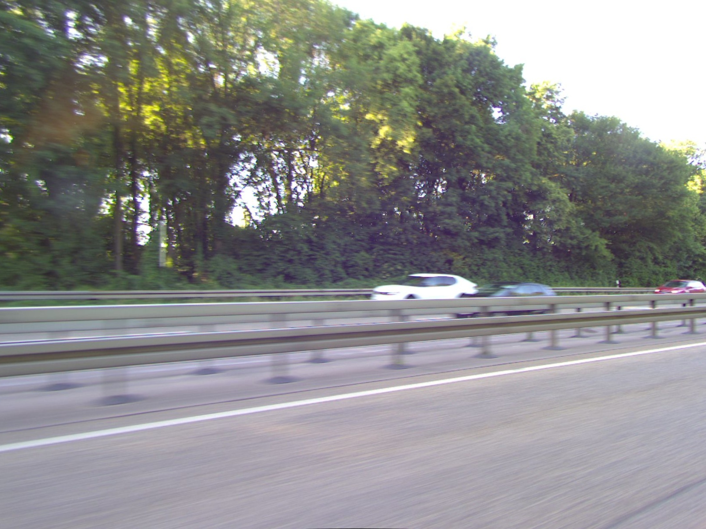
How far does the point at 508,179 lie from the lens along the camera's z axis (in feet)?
97.1

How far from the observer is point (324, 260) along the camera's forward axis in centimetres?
2663

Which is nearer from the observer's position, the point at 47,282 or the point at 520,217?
the point at 47,282

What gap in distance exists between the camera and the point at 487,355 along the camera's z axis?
7757 millimetres

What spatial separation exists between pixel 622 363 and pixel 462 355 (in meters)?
2.55

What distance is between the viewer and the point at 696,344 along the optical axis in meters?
8.90

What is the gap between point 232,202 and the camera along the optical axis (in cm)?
2756

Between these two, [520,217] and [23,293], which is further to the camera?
[520,217]

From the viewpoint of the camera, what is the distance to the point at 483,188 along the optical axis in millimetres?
30706

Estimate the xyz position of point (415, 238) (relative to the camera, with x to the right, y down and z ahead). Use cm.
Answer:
(423, -168, 2931)

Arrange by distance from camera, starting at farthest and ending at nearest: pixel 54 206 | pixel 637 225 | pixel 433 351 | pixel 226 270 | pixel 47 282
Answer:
pixel 637 225 > pixel 226 270 > pixel 47 282 > pixel 54 206 > pixel 433 351

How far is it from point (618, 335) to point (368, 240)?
19.4 metres

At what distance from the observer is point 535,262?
34204mm

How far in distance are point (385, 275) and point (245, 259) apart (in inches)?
335

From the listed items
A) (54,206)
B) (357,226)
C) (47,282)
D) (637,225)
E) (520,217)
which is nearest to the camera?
(54,206)

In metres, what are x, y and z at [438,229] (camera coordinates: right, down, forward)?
(5.95, -2.34, 29.96)

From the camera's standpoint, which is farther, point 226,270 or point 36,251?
point 226,270

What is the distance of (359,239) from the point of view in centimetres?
2808

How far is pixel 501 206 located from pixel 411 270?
8976 mm

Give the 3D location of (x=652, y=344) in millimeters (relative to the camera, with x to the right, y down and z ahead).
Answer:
(6104, 1569, 8712)

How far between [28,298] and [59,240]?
13.7 feet

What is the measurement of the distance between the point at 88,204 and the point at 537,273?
101 ft

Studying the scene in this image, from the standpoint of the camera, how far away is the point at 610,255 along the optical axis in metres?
41.5
